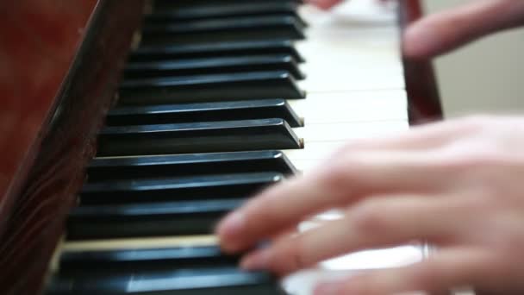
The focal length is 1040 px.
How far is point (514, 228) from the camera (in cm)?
33.1
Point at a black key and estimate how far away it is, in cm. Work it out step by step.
Location: (189, 165)
Endpoints: (87, 170), (289, 161)
Span in the image = sqrt((289 - 87)^2 + (170 - 161)^2) = 202 px
Actual span: about 8.3 cm
Distance = focal length * actual span / span in the image = 1040 * 8.3 / 202 = 42.7 cm
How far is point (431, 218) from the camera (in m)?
0.337
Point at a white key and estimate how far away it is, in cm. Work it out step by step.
Location: (352, 106)
Endpoints: (292, 108), (407, 104)
Span in the image = sqrt((407 - 292)^2 + (108 - 104)^2) = 115 px
Actual span: about 5.3 cm
Distance = focal length * actual span / span in the image = 1040 * 5.3 / 115 = 47.9 cm
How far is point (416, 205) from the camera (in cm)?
33.8
